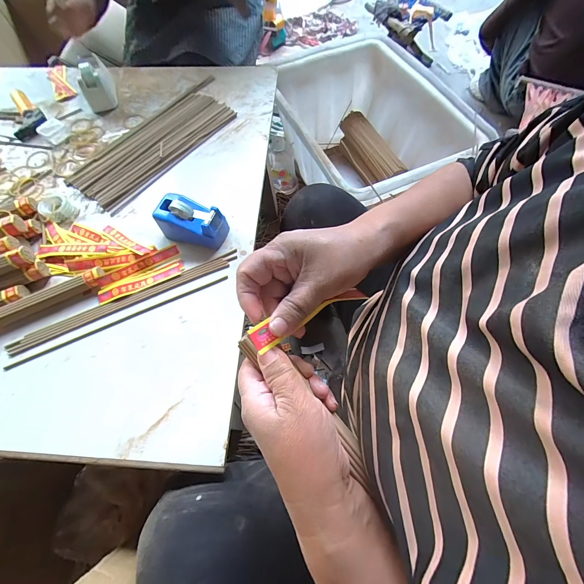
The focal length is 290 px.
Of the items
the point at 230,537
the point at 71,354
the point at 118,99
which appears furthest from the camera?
the point at 118,99

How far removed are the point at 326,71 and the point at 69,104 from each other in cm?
71.4

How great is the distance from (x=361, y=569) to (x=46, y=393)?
0.41 m

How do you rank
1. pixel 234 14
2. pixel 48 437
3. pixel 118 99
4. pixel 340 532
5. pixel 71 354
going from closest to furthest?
pixel 340 532 → pixel 48 437 → pixel 71 354 → pixel 118 99 → pixel 234 14

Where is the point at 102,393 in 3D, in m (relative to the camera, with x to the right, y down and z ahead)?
(-0.244, 0.131, 0.369)

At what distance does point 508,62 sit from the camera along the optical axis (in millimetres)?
1017

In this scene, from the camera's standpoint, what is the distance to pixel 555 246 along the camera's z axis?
0.15 m

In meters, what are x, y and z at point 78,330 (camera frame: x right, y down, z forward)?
(-0.299, 0.054, 0.402)

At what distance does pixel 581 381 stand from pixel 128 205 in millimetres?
583

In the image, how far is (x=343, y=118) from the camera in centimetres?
102.8

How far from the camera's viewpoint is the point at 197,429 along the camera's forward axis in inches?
13.57

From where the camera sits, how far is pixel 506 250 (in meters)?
0.17

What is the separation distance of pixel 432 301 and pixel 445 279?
18 mm

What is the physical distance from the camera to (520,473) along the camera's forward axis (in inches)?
4.76

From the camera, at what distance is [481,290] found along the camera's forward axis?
0.584 ft

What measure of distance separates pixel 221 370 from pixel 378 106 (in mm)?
987

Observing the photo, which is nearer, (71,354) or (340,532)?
(340,532)

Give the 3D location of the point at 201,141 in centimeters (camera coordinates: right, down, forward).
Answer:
(-17.6, -29.3, 55.8)

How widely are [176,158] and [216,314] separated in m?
0.33

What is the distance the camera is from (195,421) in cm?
35.0

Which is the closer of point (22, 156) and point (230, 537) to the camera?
point (230, 537)

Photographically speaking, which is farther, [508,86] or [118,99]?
[508,86]

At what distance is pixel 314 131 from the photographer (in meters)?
1.02
